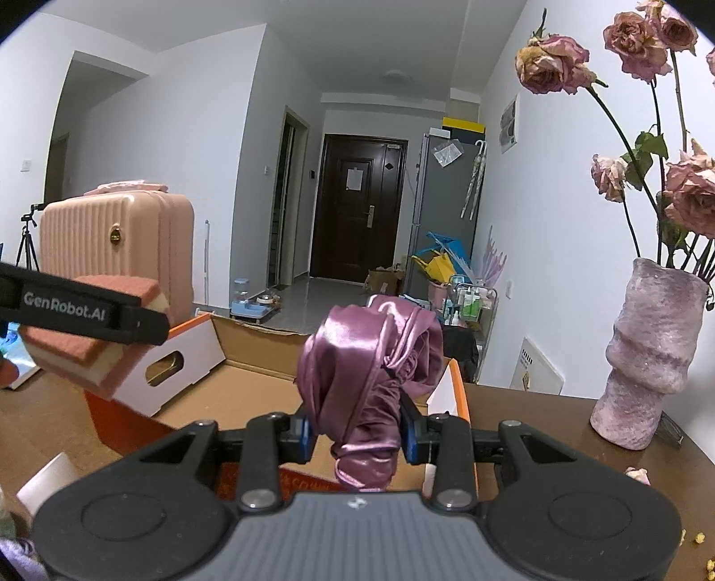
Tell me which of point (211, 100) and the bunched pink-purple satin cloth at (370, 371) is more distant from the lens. point (211, 100)
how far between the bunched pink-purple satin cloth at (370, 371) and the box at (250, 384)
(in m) 0.34
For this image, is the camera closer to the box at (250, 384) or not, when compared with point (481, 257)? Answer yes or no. yes
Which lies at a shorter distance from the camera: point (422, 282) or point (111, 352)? point (111, 352)
